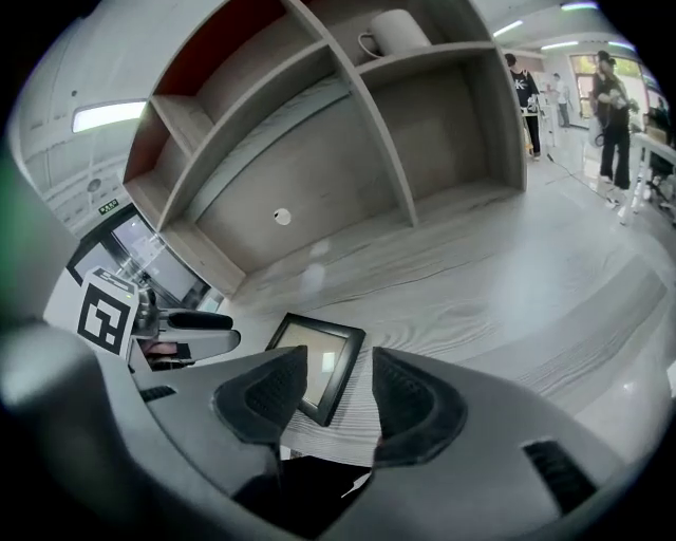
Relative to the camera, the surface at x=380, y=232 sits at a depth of 13 in.
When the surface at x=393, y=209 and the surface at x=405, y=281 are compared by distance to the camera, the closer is the surface at x=405, y=281.
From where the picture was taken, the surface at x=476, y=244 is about 7 in away.
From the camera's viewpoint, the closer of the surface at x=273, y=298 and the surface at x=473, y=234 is the surface at x=473, y=234.
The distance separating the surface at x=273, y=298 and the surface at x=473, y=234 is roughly 16 in.
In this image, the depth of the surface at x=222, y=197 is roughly 15 in.
